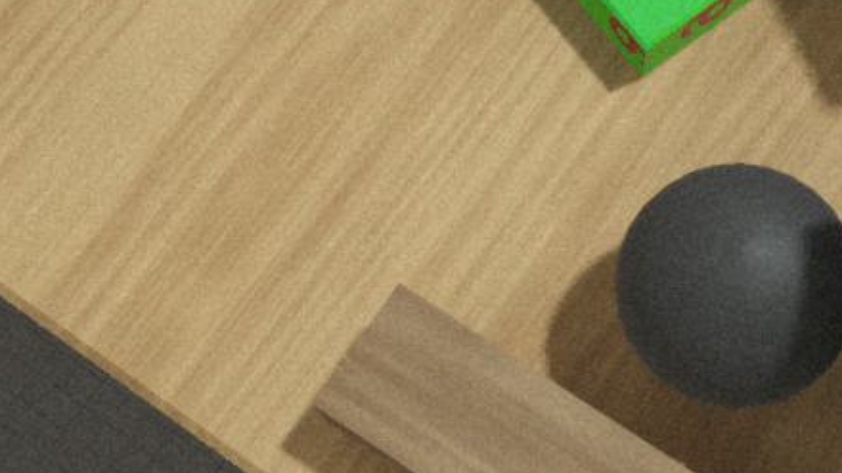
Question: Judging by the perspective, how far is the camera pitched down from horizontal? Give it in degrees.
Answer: 72

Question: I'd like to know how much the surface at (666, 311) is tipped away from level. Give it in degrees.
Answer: 48

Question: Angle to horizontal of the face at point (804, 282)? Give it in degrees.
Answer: 29

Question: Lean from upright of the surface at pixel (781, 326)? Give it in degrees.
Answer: 53

